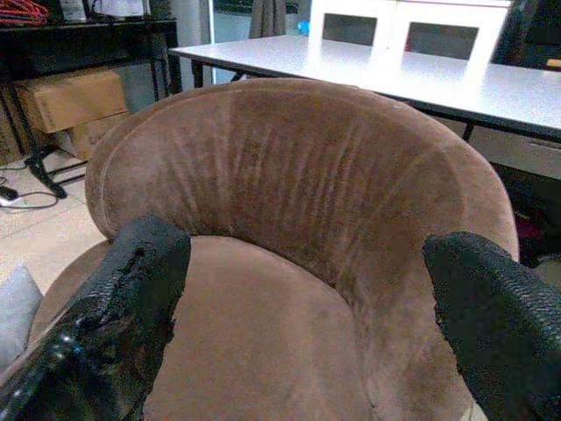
From where this photo was taken, how far away is the spot at (15, 398) in inches? Return JSON.
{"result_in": 1.9}
Depth of the spot at (299, 162) from the viewer in inches? Return JSON.
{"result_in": 28.6}
In three-dimensional space, how far apart are the spot at (15, 398) and the spot at (243, 380) in inches? Return JSON.
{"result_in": 21.1}
How far away from the viewer does the spot at (480, 288) sit in inches? Return JSON.
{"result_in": 3.1}
How far apart are the spot at (387, 113) and the spot at (480, 288) in real space, point to point in inches? Return JSON.
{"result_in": 25.1}
